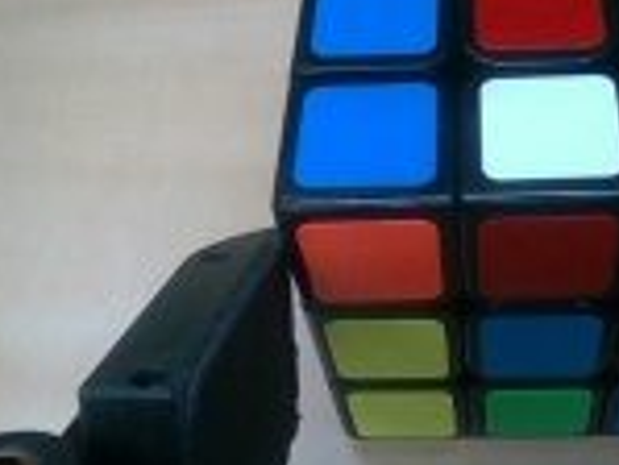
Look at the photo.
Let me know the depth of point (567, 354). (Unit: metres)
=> about 0.095 m
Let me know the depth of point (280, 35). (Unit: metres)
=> about 0.196 m
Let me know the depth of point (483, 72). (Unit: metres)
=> about 0.088 m
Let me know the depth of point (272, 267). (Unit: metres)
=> about 0.088 m
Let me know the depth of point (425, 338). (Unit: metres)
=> about 0.096 m
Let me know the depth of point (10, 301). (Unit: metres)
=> about 0.166 m
